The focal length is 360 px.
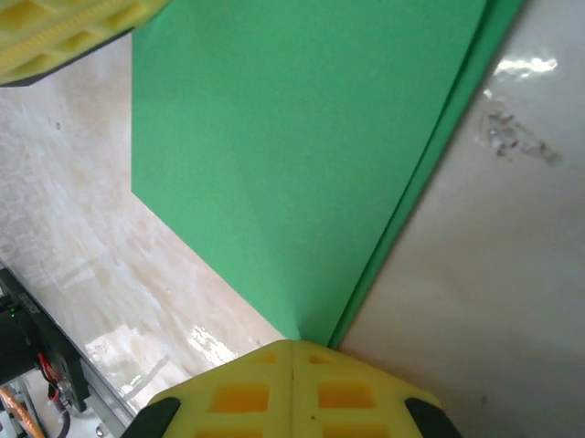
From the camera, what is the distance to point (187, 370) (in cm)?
14.5

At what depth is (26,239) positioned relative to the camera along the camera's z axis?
10.63 inches

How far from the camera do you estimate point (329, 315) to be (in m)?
0.083

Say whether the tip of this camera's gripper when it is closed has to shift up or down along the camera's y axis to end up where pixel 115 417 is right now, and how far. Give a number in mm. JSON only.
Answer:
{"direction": "down", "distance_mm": 107}

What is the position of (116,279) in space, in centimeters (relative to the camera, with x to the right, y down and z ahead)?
(-8.3, 2.7, 16.8)

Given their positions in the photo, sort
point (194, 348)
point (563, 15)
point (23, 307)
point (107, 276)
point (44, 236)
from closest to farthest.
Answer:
point (563, 15) → point (194, 348) → point (107, 276) → point (44, 236) → point (23, 307)

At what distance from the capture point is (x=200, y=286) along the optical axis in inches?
4.63

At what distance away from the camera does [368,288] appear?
0.074m

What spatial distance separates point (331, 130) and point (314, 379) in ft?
0.158

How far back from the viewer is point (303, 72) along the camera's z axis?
0.068 m

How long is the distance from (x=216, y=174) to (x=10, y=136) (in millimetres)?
196

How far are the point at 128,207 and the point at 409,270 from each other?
0.361 feet

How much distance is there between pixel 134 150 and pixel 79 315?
0.555ft

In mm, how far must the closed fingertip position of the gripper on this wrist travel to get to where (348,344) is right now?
18

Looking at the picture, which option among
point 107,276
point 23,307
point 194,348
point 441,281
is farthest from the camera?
point 23,307

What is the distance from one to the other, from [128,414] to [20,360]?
0.169 metres

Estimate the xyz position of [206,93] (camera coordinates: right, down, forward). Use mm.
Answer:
(-21, -32, 88)

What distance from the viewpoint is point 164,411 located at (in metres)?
0.059

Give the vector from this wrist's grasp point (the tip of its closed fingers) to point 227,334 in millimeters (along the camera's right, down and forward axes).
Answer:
(-22, 1, 22)

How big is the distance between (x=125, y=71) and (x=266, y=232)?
0.069 m

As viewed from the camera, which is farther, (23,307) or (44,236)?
(23,307)

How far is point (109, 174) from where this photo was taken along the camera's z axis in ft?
0.453

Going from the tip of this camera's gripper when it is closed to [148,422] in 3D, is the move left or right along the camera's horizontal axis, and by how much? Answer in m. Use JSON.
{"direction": "left", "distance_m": 0.023}

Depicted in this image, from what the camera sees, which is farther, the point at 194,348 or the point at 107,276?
the point at 107,276

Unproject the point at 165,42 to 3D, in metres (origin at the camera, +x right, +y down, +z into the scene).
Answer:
(-0.033, -0.047, 0.092)

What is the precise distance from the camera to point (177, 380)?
0.156 m

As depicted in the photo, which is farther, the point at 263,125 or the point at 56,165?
the point at 56,165
